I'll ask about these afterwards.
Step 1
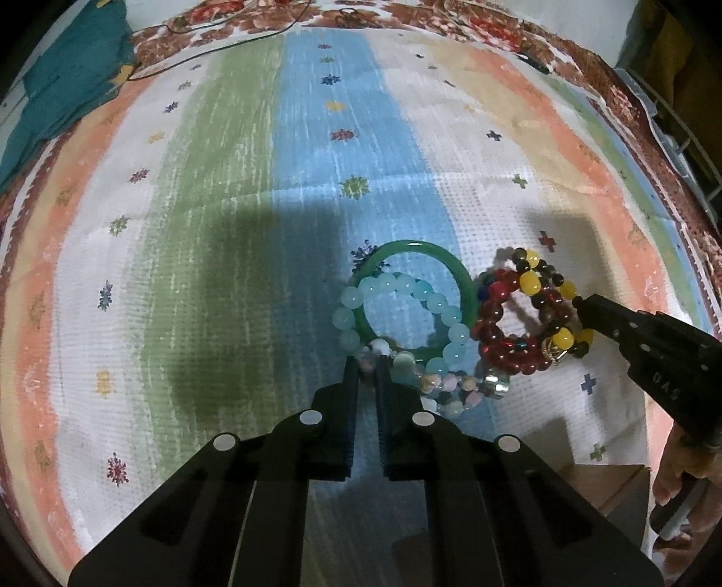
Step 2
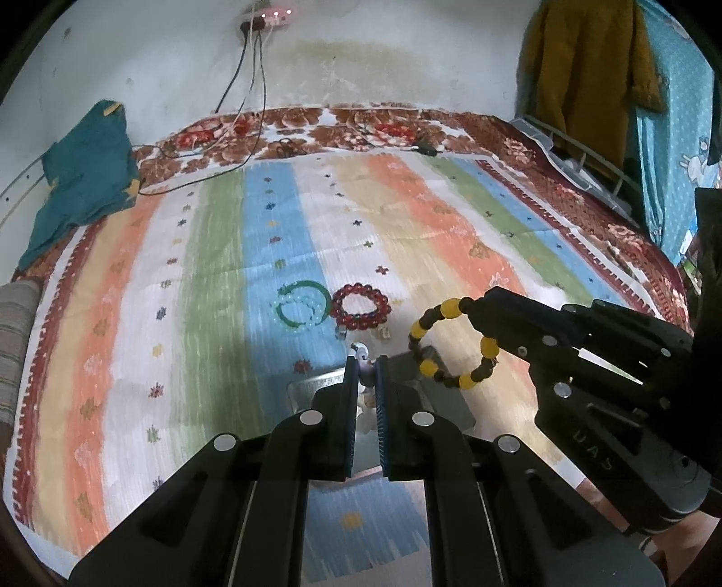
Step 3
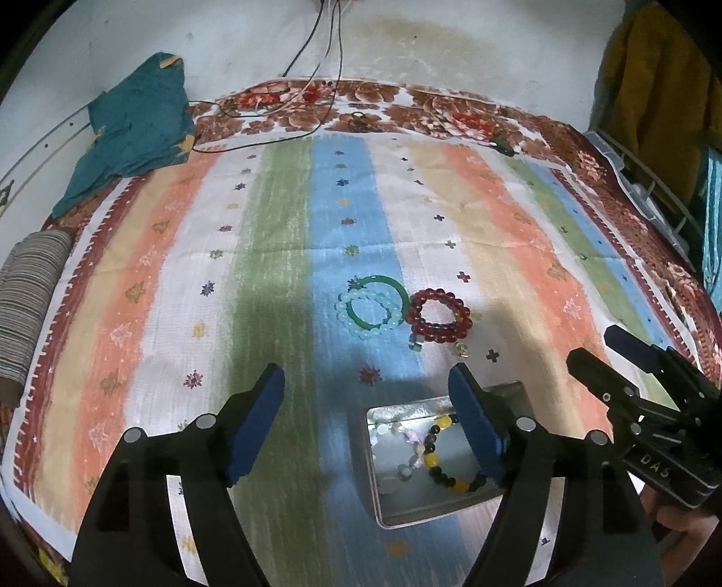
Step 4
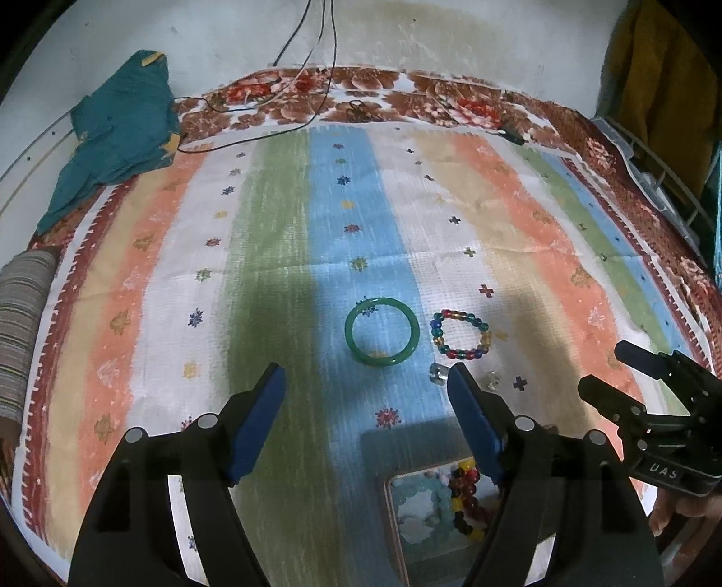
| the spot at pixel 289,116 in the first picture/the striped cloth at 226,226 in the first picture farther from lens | The spot at pixel 289,116 in the first picture |
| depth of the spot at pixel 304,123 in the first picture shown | 0.200 meters |
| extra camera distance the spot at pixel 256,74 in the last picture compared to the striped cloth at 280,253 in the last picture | 0.277 meters |
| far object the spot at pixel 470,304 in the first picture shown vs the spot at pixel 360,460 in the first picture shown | The spot at pixel 470,304 in the first picture shown |
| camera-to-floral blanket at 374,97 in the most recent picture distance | 0.612 meters |
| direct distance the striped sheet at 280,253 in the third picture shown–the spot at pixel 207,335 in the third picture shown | 0.145 meters |
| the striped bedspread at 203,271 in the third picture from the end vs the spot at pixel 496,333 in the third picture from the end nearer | The spot at pixel 496,333 in the third picture from the end |
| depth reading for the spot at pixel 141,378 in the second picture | 0.247 meters |
